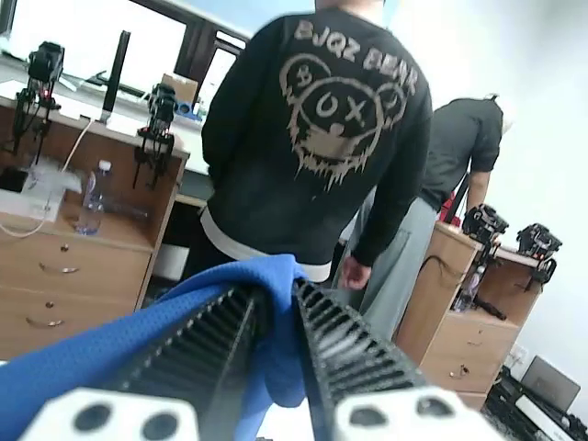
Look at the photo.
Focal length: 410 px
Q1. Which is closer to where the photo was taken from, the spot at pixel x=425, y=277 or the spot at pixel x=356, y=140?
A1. the spot at pixel x=356, y=140

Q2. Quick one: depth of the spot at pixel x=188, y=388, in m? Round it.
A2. 0.08 metres

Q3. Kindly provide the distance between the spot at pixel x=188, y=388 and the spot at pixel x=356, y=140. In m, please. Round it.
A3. 0.82 metres

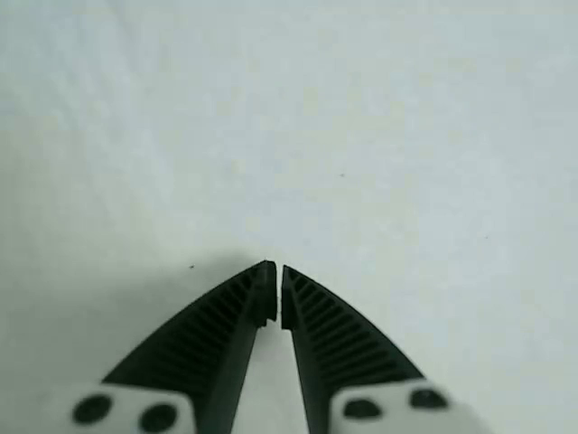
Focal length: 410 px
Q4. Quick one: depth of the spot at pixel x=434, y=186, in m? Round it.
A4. 0.14 metres

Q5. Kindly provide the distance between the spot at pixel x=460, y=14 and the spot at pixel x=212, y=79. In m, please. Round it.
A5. 0.09 metres

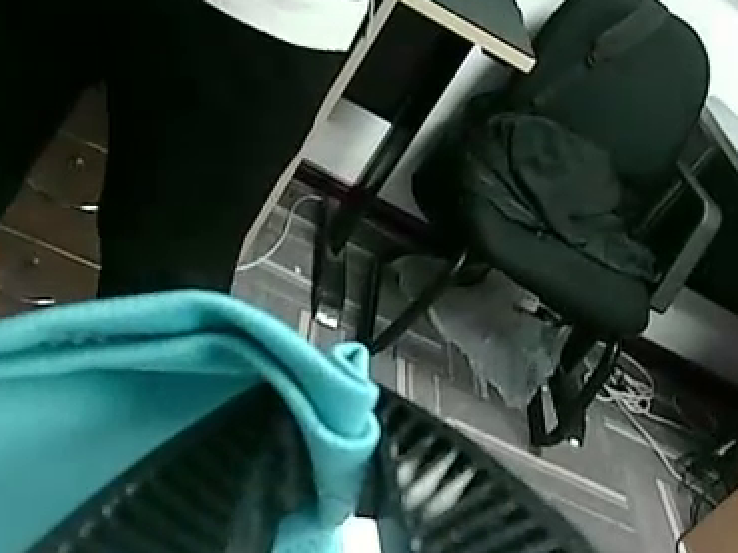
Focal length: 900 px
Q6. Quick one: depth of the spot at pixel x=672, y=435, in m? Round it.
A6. 2.19 metres

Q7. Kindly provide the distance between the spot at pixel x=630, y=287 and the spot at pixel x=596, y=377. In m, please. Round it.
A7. 0.27 metres

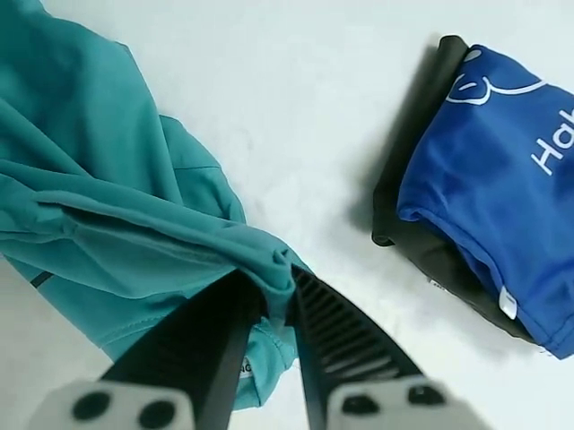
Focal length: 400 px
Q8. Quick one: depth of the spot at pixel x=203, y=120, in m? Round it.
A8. 0.24 metres

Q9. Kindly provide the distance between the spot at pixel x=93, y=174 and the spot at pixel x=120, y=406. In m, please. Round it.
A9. 0.15 metres

